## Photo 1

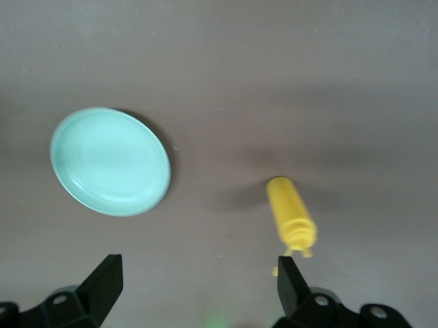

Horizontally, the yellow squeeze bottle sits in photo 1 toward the right.
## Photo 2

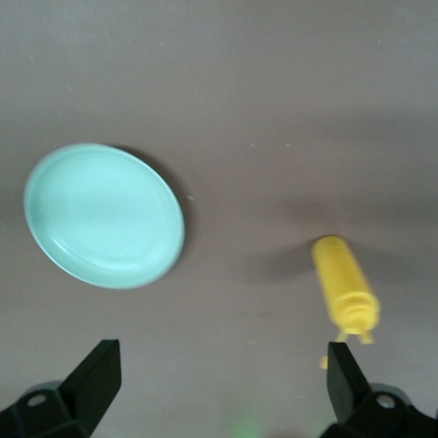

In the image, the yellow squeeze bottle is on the right.
